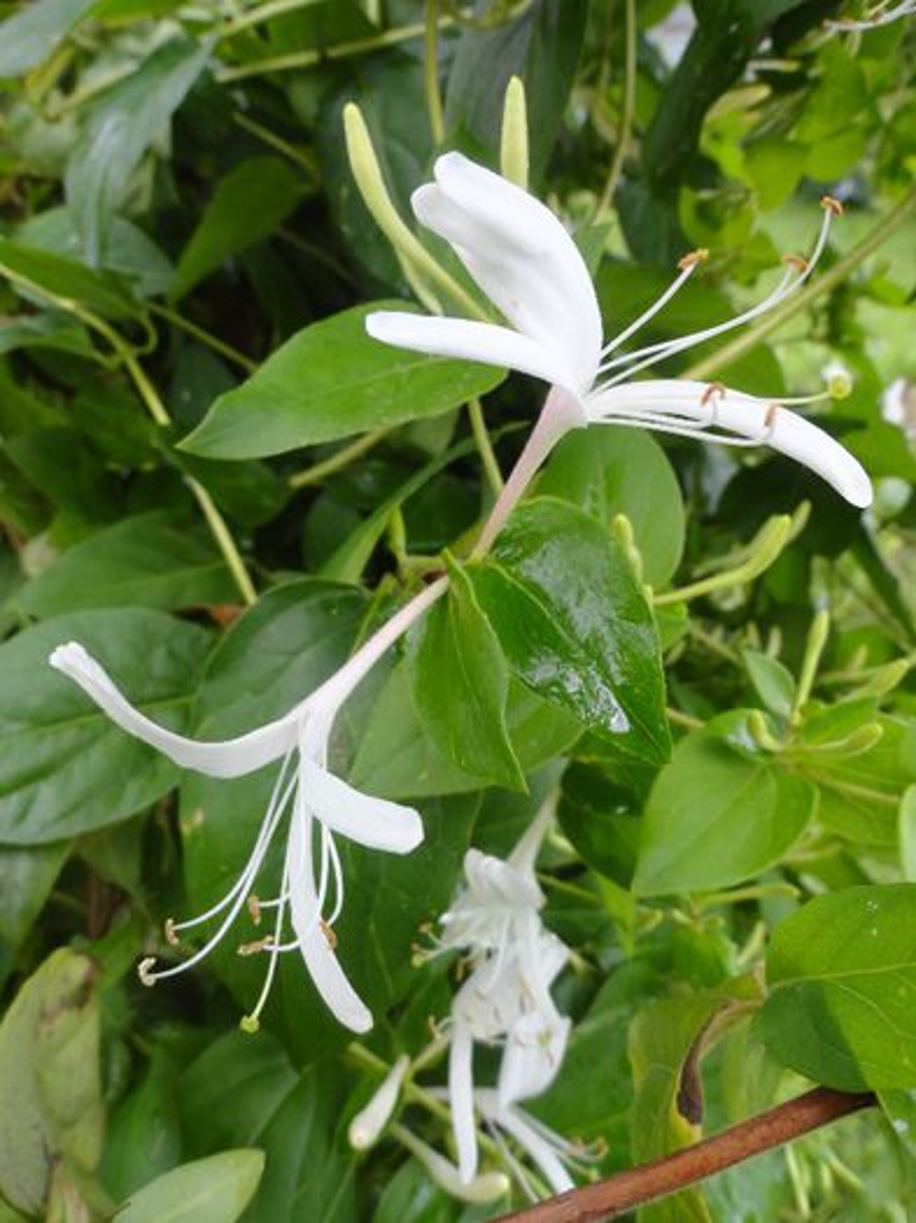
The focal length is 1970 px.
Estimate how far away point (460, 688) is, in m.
0.158
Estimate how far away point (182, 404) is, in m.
0.255
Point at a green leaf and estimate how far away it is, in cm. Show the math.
Pixel: (334, 390)
Endpoints: (182, 443), (499, 371)
Span in the image = sqrt((499 - 182)**2 + (443 - 371)**2) = 325 px
Real span ~ 2.9 cm
Distance = focal length * real span / span in the image = 1970 * 2.9 / 325 = 17.6 cm
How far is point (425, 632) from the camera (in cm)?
16.4
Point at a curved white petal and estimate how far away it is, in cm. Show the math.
Pixel: (742, 425)
Endpoints: (597, 392), (870, 481)
Span in the image = sqrt((870 - 597)**2 + (481 - 392)**2) = 287 px
Real span ~ 2.2 cm
Distance = focal length * real span / span in the image = 1970 * 2.2 / 287 = 15.1 cm
